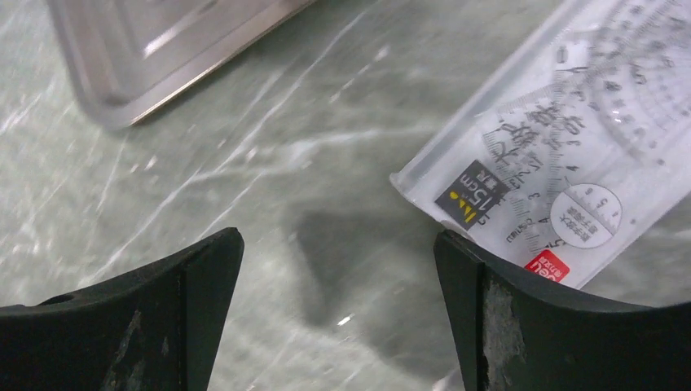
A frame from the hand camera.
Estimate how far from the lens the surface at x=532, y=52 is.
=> It's about 14.8 cm away.
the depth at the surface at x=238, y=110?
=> The camera is 18.9 cm from the surface at x=238, y=110.
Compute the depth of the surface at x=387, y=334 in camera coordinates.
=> Around 15.8 cm.
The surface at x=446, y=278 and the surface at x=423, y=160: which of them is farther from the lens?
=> That's the surface at x=423, y=160.
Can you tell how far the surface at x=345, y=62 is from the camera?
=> Roughly 17.3 cm.
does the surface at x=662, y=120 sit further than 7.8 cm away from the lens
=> yes
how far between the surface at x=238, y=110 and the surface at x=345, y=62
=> It's about 6.3 cm.
